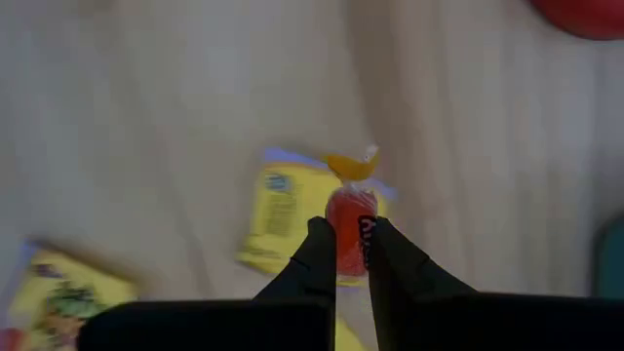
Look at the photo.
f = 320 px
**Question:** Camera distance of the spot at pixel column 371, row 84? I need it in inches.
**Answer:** 6.9 inches

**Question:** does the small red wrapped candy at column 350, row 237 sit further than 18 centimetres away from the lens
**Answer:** no

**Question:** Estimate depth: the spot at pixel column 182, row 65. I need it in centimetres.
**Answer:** 16.3 centimetres

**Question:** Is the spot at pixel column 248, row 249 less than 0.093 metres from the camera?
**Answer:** no

